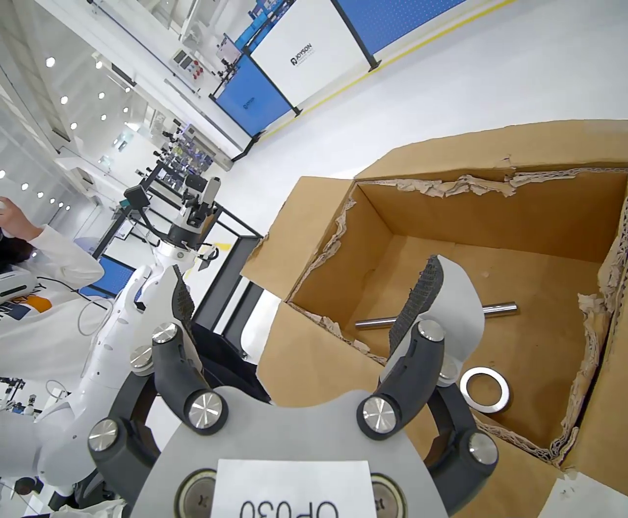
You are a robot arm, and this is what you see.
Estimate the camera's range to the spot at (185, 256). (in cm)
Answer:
45.6cm
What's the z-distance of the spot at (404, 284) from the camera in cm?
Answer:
40.9cm
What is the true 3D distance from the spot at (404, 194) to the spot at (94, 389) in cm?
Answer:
58.2cm
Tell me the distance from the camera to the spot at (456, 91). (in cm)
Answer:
147.6cm
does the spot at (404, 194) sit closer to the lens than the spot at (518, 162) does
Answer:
no
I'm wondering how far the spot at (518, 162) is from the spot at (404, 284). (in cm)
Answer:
24.6cm
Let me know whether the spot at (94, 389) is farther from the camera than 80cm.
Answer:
no
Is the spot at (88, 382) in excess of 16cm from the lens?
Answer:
yes
